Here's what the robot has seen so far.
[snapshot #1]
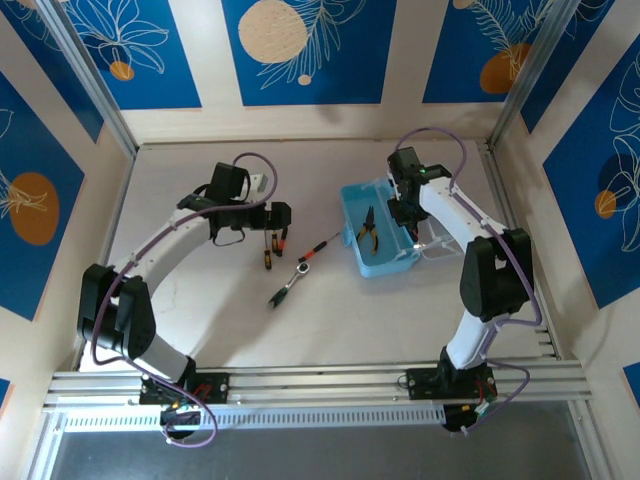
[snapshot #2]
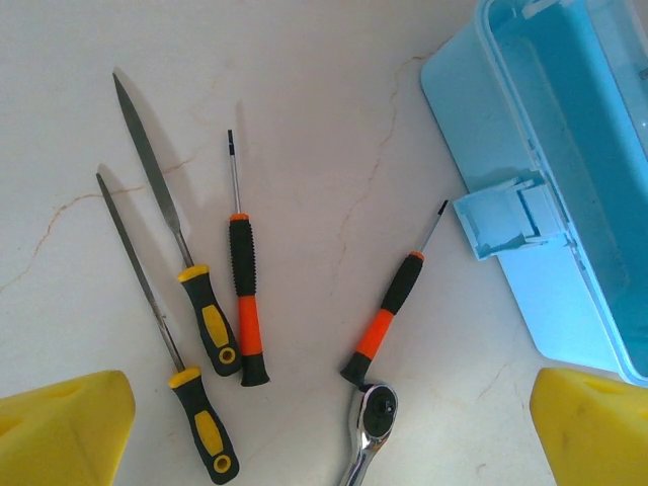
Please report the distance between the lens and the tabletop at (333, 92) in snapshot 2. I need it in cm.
27

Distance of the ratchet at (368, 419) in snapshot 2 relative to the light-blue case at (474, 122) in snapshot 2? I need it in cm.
20

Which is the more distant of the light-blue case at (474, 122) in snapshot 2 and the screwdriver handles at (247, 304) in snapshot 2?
light-blue case

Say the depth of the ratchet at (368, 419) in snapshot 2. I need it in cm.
23

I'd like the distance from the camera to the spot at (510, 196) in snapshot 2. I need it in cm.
26

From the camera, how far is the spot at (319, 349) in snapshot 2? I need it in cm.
24

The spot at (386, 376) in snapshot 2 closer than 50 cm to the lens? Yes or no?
Yes

